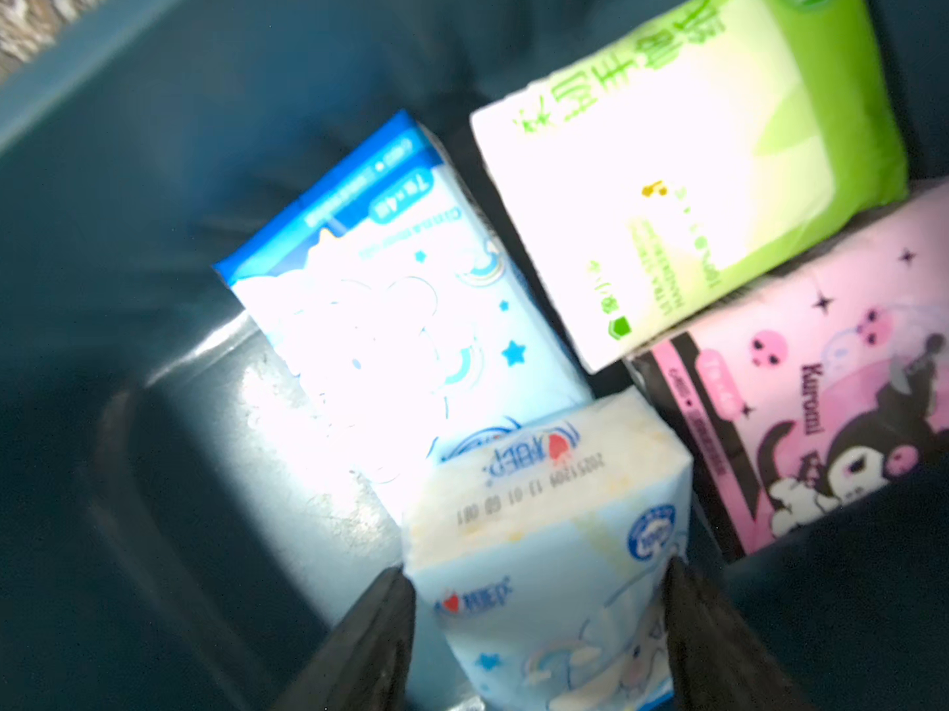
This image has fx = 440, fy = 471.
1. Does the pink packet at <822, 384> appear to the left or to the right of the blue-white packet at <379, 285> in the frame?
right
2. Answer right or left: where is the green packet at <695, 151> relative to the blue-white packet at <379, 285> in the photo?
right
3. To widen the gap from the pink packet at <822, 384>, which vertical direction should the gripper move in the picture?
down
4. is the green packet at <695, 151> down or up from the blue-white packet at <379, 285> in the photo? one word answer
up
